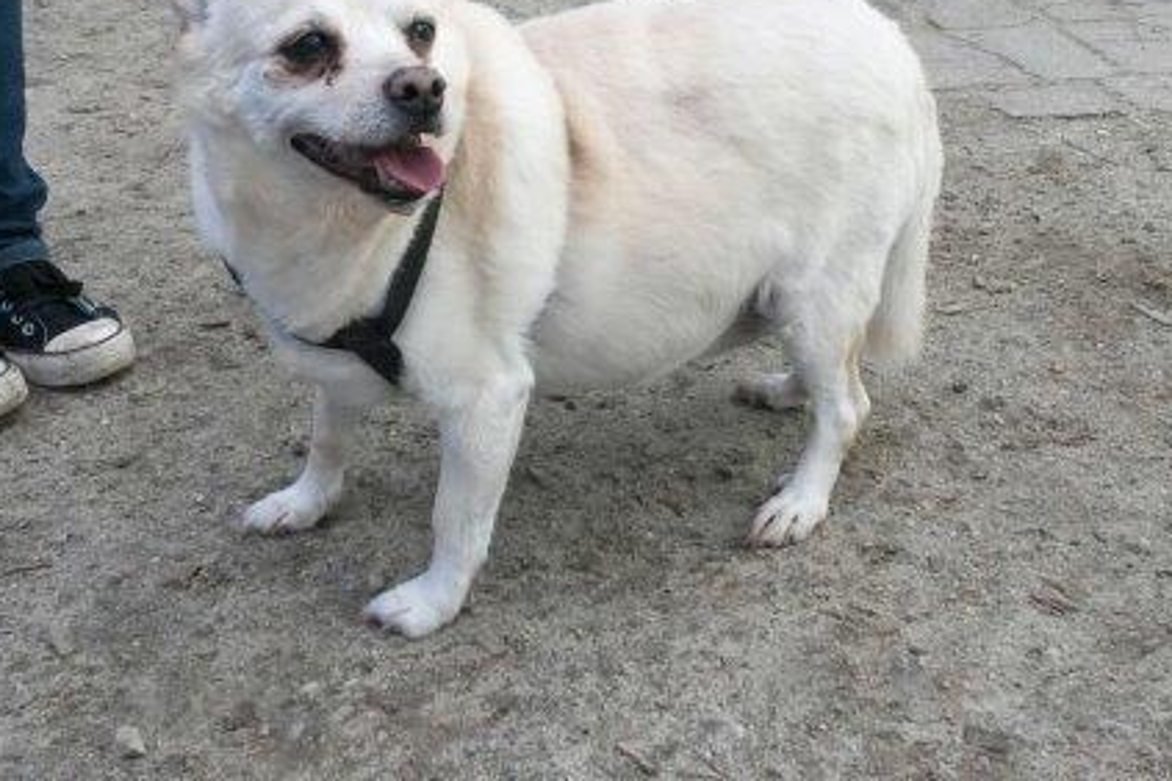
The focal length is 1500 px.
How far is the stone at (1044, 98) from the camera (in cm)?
368.9
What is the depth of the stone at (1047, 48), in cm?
402.3
